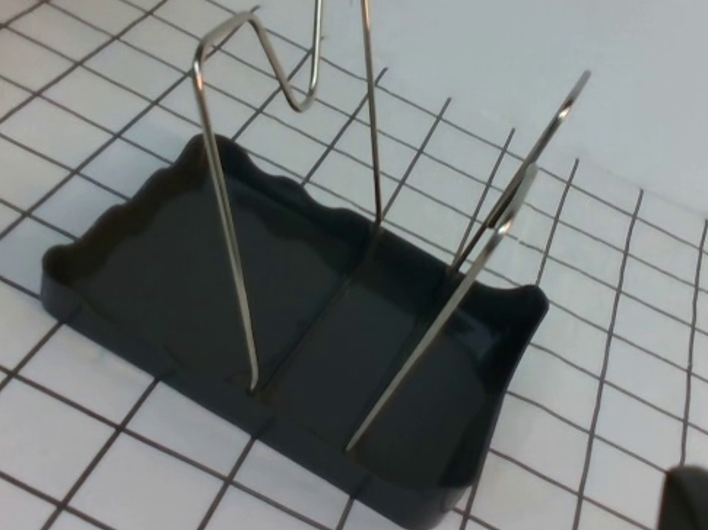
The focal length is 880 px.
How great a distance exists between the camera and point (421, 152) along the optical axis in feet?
1.86

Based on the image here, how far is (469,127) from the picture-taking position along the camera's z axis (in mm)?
602

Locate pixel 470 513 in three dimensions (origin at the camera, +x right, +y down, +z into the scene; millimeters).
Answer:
(51, 109, 384)

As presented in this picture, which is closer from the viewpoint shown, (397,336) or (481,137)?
(397,336)

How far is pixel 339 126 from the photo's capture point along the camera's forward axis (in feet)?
1.83

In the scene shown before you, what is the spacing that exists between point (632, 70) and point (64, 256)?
37.1 centimetres

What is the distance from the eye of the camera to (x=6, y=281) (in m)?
0.39

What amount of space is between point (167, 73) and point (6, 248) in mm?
176

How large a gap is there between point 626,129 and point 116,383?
15.13 inches

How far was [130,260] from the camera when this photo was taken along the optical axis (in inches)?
16.65

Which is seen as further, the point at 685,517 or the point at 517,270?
the point at 517,270

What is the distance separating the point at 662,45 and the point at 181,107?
0.968 ft

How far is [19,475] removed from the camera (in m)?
0.33

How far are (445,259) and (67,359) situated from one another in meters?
0.22

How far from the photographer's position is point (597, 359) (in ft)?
1.57

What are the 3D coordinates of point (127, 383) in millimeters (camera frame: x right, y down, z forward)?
(-96, 50, 376)

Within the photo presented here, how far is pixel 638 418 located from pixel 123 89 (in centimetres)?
33.7

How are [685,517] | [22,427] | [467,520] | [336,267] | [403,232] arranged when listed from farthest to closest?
1. [403,232]
2. [336,267]
3. [467,520]
4. [22,427]
5. [685,517]

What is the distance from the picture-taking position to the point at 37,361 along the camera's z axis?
0.37 meters

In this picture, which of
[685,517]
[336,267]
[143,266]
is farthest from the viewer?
[336,267]

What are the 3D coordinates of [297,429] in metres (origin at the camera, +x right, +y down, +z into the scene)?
(-0.023, 0.068, 0.362)

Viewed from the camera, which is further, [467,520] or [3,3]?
[3,3]

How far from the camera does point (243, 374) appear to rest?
39.7 centimetres
